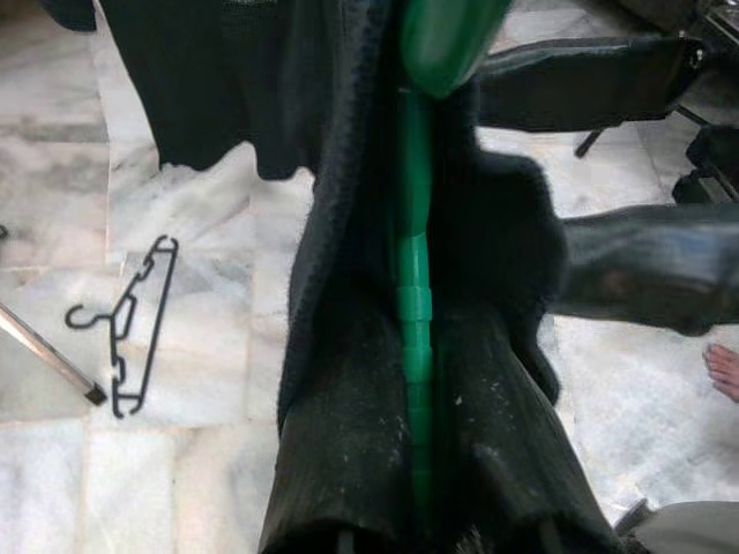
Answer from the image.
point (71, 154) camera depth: 1059 mm.
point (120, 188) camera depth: 1018 mm.
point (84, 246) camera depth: 951 mm.
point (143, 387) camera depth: 830 mm.
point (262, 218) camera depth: 987 mm.
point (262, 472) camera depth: 775 mm.
